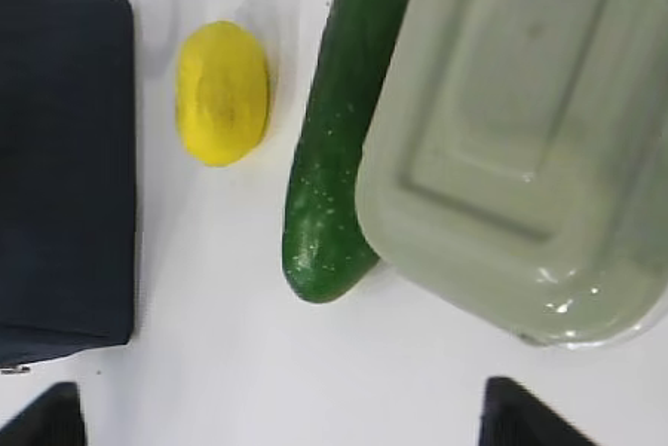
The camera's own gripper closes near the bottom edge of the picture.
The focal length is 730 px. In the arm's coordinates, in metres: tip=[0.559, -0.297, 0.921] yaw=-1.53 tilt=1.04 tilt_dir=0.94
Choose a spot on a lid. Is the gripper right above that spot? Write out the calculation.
Lid: at (554, 146)
Spot straight below the gripper: (665, 407)
Error right in the image ≈ 0.006 m, ignoring height (the point only appears left of the landing spot because of the viewpoint)
Error up in the image ≈ 0.063 m
Image right, in the arm's axes = (cos(yaw), sin(yaw)) = (cos(-1.53), sin(-1.53)) = (0.041, -0.999)
Image up, in the arm's axes = (-sin(yaw), cos(yaw)) = (0.999, 0.041)
Move = error right × image right + error up × image up = 0.006 × (0.041, -0.999) + 0.063 × (0.999, 0.041) = (0.063, -0.003) m
Goal = tip + move = (0.559, -0.297) + (0.063, -0.003) = (0.622, -0.300) m
Distance to move = √(0.063² + (-0.003)²) = 0.063 m
Lined up (within 0.02 m)? 0.063 ≥ 0.02, so no
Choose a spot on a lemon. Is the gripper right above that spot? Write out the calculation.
Lemon: at (224, 64)
Spot straight below the gripper: (665, 407)
Error right in the image ≈ -0.170 m
Error up in the image ≈ 0.152 m
Image right, in the arm's axes = (cos(yaw), sin(yaw)) = (cos(-1.53), sin(-1.53)) = (0.041, -0.999)
Image up, in the arm's axes = (-sin(yaw), cos(yaw)) = (0.999, 0.041)
Move = error right × image right + error up × image up = -0.170 × (0.041, -0.999) + 0.152 × (0.999, 0.041) = (0.145, 0.176) m
Goal = tip + move = (0.559, -0.297) + (0.145, 0.176) = (0.704, -0.121) m
Distance to move = √(0.145² + 0.176²) = 0.228 m
Lined up (within 0.02 m)? 0.228 ≥ 0.02, so no
